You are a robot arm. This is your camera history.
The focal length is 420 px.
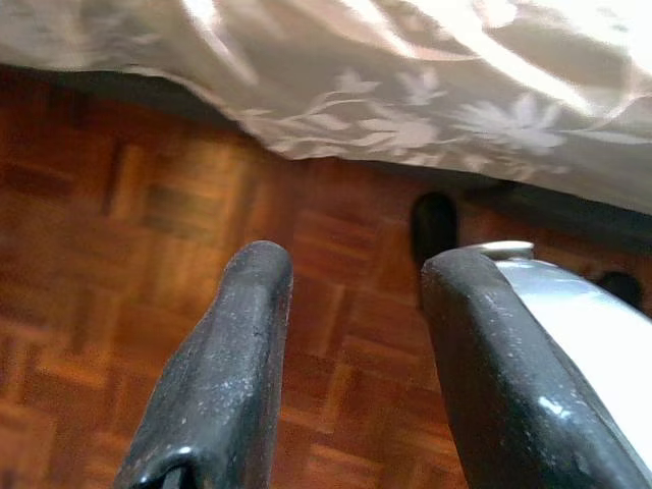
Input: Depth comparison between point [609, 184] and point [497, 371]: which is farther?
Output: point [609, 184]
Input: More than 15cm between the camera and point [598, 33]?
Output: yep
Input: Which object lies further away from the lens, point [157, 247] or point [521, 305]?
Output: point [157, 247]
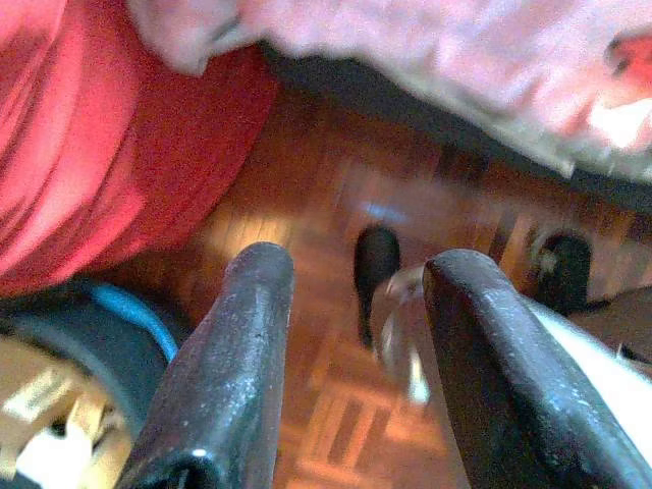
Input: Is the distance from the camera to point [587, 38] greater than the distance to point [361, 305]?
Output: nope
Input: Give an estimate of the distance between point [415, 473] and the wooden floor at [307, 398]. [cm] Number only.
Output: 23.1
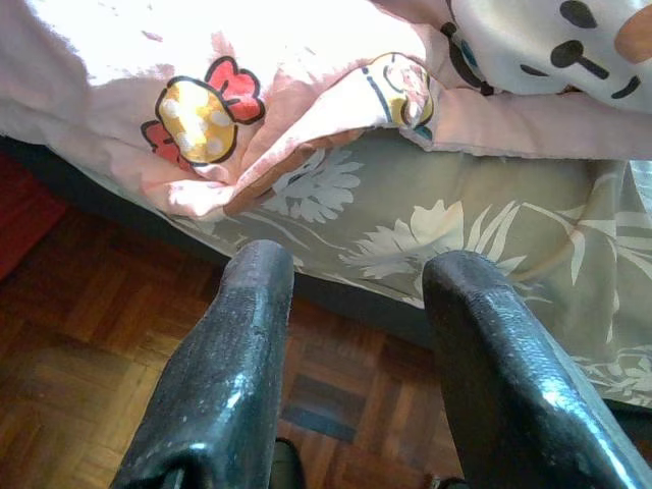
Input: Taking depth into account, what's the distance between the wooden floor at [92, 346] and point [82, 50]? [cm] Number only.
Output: 54.6
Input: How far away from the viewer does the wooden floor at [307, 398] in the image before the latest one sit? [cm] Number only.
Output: 69.9
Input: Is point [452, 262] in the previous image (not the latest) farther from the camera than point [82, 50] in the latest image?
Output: nope
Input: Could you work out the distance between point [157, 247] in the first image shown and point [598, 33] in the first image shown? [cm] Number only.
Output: 66.7
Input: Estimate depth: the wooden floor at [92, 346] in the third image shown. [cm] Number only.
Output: 69.4
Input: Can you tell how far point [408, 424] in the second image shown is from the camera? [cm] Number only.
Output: 69.8
